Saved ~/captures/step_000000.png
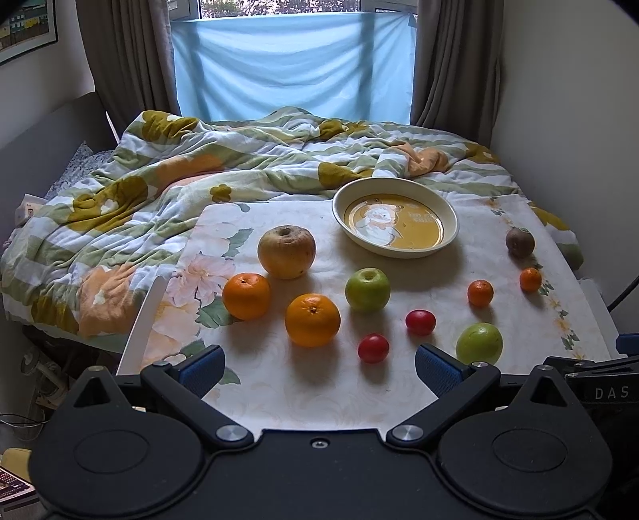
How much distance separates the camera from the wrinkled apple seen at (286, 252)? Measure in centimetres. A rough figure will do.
~34 centimetres
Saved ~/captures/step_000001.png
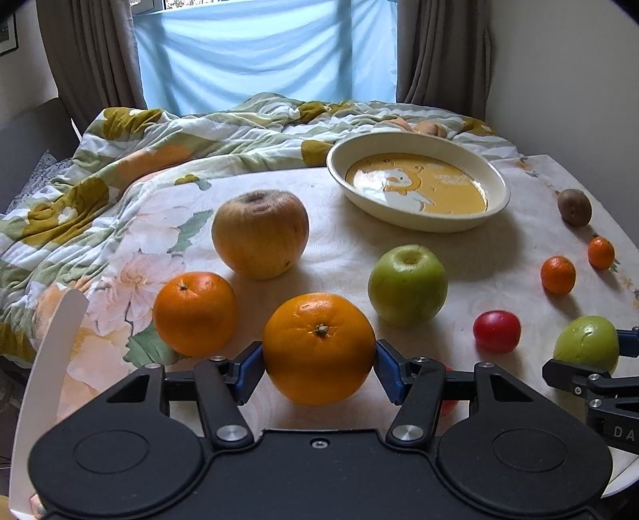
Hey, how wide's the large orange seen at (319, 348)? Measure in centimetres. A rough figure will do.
~5 centimetres
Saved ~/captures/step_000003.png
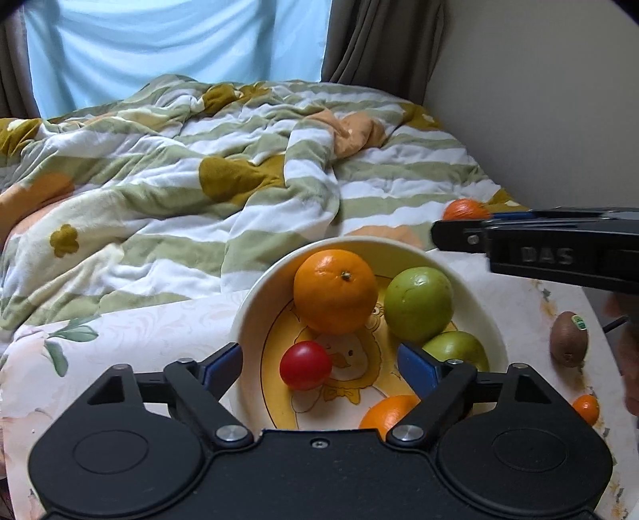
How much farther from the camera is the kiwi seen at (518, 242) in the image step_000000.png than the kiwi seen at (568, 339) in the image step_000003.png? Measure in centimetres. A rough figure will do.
18 centimetres
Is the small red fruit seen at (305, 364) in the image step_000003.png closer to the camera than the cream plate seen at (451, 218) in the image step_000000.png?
yes
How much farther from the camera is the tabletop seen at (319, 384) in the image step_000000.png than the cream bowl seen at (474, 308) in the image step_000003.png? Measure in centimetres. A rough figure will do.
8 centimetres
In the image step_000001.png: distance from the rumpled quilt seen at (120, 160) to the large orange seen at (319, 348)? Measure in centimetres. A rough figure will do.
~92 centimetres
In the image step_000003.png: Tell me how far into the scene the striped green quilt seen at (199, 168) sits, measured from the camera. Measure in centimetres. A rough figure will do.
~51 centimetres
